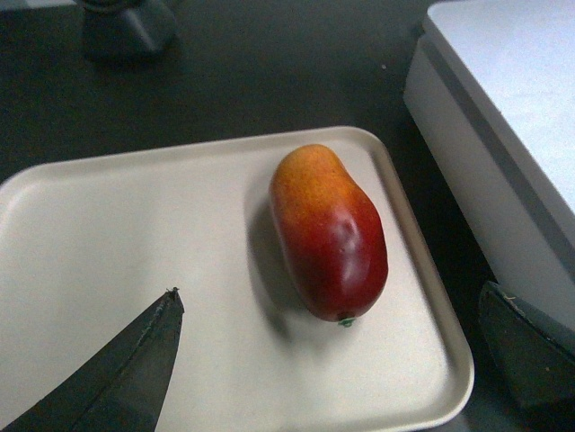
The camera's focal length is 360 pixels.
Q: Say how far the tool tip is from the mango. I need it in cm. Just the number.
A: 8.8
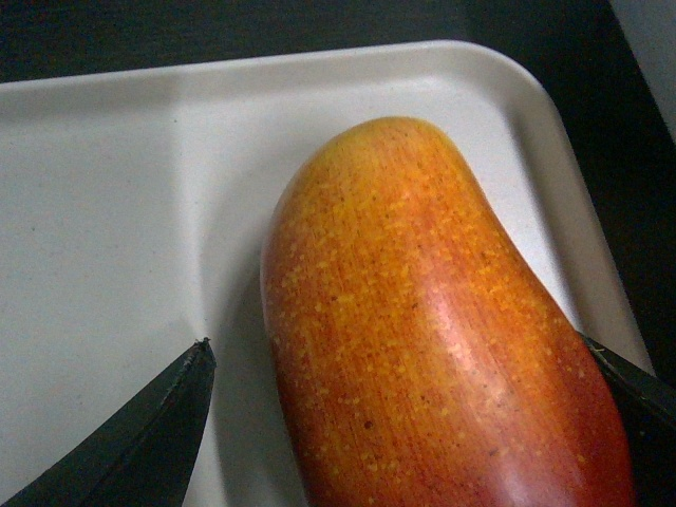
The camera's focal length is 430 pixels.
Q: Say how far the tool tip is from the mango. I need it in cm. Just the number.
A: 3.9
